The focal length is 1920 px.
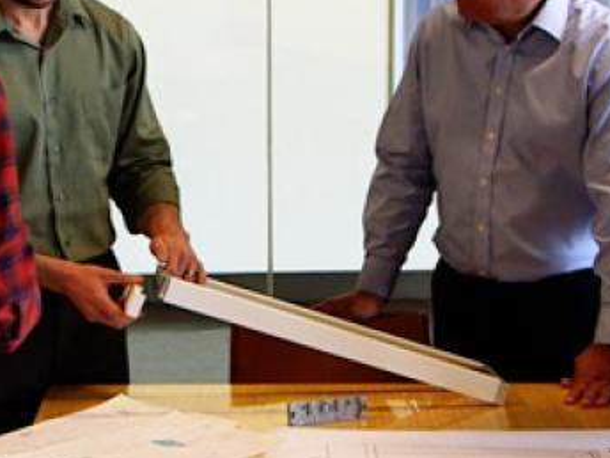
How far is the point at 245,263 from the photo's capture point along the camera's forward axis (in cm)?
650

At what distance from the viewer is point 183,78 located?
6.41 m

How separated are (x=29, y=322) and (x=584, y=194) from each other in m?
1.52

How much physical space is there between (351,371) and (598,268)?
0.49m

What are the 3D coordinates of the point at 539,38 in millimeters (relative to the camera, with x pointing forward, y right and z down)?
(3604, 442, -359)

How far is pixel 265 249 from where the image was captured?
650 cm

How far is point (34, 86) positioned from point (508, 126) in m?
0.89

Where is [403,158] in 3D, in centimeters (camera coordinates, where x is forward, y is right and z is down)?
(378, 19, -14)

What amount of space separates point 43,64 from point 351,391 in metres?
0.87

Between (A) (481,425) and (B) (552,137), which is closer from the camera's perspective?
(A) (481,425)

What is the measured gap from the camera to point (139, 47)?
12.2 feet

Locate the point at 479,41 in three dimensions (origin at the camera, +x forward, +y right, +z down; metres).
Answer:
(3.67, 0.33, -0.36)

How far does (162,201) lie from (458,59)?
0.63m

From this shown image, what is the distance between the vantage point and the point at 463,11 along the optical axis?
358 centimetres

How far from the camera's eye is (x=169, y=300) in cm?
301

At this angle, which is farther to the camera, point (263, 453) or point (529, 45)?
point (529, 45)

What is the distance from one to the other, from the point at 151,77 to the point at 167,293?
3461mm

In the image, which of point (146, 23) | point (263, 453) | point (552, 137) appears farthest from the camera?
point (146, 23)

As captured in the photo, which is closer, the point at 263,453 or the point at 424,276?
the point at 263,453

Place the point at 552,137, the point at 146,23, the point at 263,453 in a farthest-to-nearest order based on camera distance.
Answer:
the point at 146,23 → the point at 552,137 → the point at 263,453

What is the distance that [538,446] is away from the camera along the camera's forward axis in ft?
9.28

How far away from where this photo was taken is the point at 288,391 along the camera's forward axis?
326 centimetres

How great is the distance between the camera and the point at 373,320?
3589 millimetres
